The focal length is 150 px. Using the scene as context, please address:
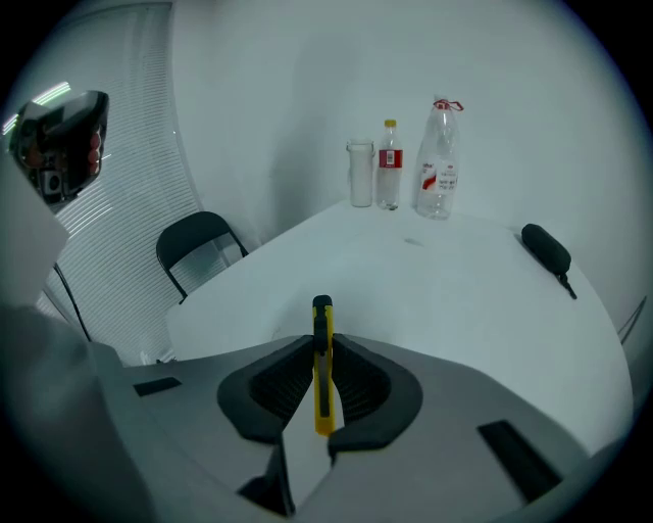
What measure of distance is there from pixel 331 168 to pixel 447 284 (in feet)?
1.787

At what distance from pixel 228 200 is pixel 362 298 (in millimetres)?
1106

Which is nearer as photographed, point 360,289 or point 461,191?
point 360,289

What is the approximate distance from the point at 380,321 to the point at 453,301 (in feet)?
0.372

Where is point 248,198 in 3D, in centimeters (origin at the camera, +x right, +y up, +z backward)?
(-53.1, 41.2, -93.6)

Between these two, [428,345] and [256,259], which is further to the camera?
[256,259]

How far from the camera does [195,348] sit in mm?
159

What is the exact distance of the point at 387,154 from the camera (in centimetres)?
35.0

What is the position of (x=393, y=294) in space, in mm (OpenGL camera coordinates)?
(94, -50, -206)

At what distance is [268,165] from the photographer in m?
0.693

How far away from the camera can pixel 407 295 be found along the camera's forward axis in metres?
0.201

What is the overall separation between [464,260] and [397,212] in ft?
0.811

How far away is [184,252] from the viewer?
609 mm

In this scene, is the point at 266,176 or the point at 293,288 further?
the point at 266,176

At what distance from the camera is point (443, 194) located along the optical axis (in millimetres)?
328

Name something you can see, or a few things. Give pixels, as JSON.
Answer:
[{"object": "yellow utility knife", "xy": [321, 364]}]

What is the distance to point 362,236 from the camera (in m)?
0.343

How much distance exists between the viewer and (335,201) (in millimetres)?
618
